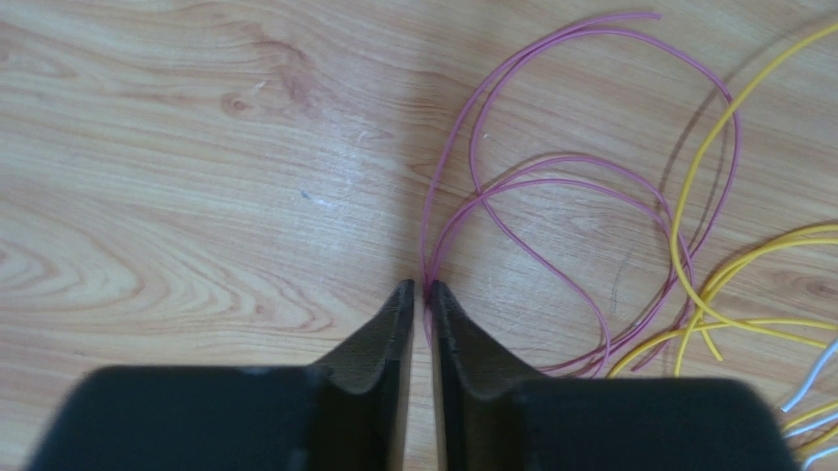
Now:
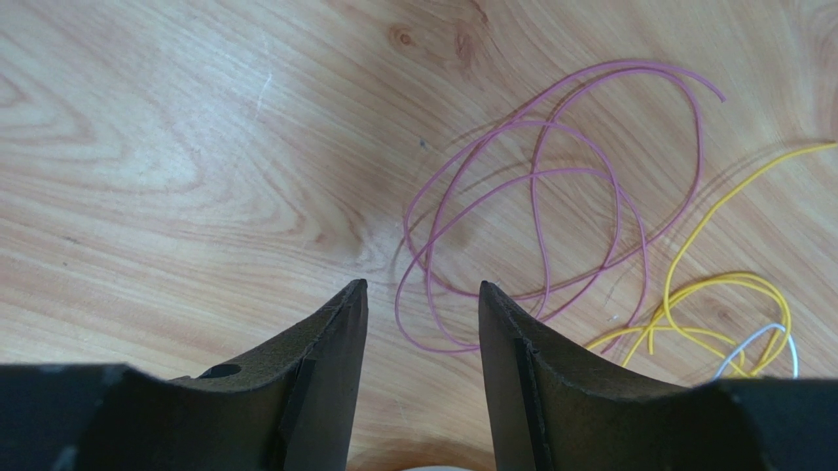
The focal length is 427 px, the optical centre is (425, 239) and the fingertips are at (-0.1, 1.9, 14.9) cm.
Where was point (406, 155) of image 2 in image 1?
[294, 210]
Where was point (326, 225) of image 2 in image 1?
[257, 295]
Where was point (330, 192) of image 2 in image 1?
[246, 264]
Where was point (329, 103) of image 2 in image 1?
[205, 186]
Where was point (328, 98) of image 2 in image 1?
[202, 182]
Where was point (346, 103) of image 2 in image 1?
[219, 181]
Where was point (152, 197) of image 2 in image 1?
[116, 306]
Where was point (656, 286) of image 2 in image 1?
[680, 274]
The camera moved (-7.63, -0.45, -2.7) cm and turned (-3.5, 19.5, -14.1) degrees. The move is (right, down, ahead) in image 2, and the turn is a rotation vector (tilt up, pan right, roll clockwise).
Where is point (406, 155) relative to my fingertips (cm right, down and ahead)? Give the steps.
Match in image 1: (294, 210)
Lens distortion: small
Without the rotation = (294, 210) rotated by (3.5, -19.5, 14.1) degrees = (126, 118)
Disparity in x = 126 - 406 = -280 px
Pixels from centre = 126 - 425 = -299 px
Depth = (focal length · move right - pixels from centre · move ahead) / disparity = (427 · (-7.63) - (-299) · (-2.7)) / (-280) = (-3258.01 - 807.3) / (-280) = -4065.31 / (-280) = 14.5 cm
Right of the camera = (x - centre x) · depth / focal length = (406 - 425) · 14.5 / 427 = -0.6 cm
Down from the camera = (y - centre y) · depth / focal length = (155 - 239) · 14.5 / 427 = -2.9 cm
Offset = (right, down, depth) - fingertips = (-0.6, -2.9, 14.5) - (-0.1, 1.9, 14.9) = (-0.5, -4.8, -0.4) cm
Between the fingers? no
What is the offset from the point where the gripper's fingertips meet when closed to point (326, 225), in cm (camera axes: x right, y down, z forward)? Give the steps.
Match in image 1: (257, 295)
Lens distortion: small
Without the rotation = (257, 295) rotated by (3.5, -19.5, 14.1) degrees = (49, 206)
Disparity in x = 49 - 326 = -277 px
Pixels from centre = 49 - 425 = -376 px
Depth = (focal length · move right - pixels from centre · move ahead) / disparity = (427 · (-7.63) - (-376) · (-2.7)) / (-277) = (-3258.01 - 1015.2) / (-277) = -4273.21 / (-277) = 15.4 cm
Right of the camera = (x - centre x) · depth / focal length = (326 - 425) · 15.4 / 427 = -3.6 cm
Down from the camera = (y - centre y) · depth / focal length = (225 - 239) · 15.4 / 427 = -0.5 cm
Offset = (right, down, depth) - fingertips = (-3.6, -0.5, 15.4) - (-0.1, 1.9, 14.9) = (-3.5, -2.4, 0.5) cm
Between the fingers? no
